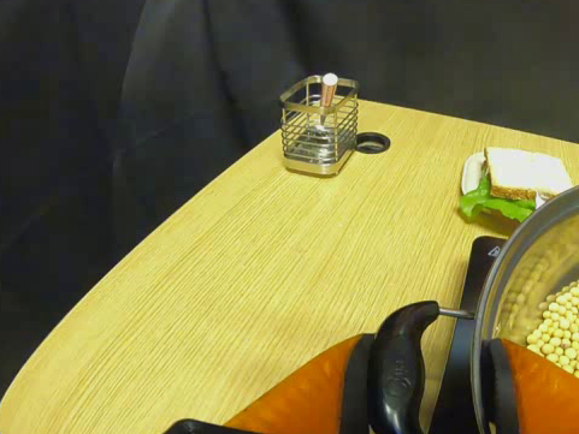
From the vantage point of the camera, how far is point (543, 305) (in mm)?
195

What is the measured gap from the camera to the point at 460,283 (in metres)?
0.31

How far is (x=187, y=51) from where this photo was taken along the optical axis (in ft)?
2.12

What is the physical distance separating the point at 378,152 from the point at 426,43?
0.23 meters

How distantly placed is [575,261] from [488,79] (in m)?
0.43

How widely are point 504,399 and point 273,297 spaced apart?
0.25 metres

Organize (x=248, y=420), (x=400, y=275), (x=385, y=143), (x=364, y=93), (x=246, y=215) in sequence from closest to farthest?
(x=248, y=420), (x=400, y=275), (x=246, y=215), (x=385, y=143), (x=364, y=93)

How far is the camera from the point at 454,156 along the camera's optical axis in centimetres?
48.3

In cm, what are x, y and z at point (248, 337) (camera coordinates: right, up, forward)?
(-3.8, -10.7, 29.4)

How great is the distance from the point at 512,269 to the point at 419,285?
0.504ft

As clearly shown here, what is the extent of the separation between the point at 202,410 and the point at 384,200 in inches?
12.27

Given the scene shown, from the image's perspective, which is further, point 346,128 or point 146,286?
point 346,128

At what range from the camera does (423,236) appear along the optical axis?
1.208 ft

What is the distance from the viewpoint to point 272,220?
40.6cm

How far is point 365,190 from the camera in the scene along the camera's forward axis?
43.9cm

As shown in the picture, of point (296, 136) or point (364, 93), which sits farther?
point (364, 93)

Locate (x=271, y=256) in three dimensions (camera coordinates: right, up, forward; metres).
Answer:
(-0.018, -0.042, 0.365)

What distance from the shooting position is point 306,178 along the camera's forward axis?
468 millimetres

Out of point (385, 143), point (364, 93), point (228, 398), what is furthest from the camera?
point (364, 93)

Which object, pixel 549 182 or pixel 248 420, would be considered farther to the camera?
pixel 549 182

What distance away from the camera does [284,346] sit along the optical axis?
0.933 feet

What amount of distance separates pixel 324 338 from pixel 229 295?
93mm

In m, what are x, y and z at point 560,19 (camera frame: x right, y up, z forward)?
(0.363, 0.321, 0.374)
